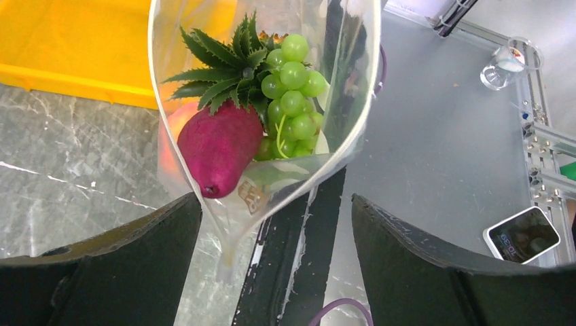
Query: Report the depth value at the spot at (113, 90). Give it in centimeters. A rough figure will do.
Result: about 43 centimeters
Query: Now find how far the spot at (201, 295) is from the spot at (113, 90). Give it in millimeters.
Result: about 323 millimeters
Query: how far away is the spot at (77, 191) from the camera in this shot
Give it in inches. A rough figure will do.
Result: about 17 inches
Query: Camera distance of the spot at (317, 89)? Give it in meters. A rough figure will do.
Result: about 0.19 meters
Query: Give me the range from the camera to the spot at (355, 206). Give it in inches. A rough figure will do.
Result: about 6 inches
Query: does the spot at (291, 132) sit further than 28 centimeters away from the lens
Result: no
